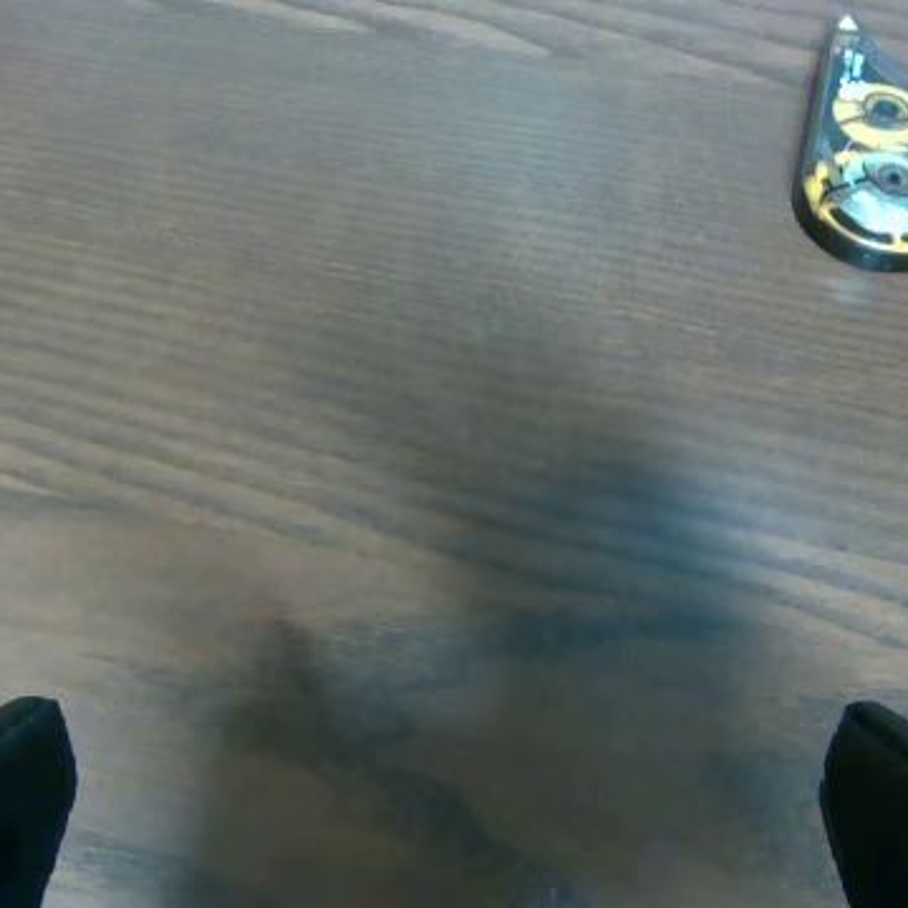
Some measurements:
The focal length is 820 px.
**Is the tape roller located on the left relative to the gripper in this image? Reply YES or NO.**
NO.

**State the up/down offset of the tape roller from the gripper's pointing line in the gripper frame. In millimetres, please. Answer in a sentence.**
Shift 37mm up to line up.

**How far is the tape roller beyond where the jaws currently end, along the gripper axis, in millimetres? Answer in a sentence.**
The tape roller is 160mm ahead.

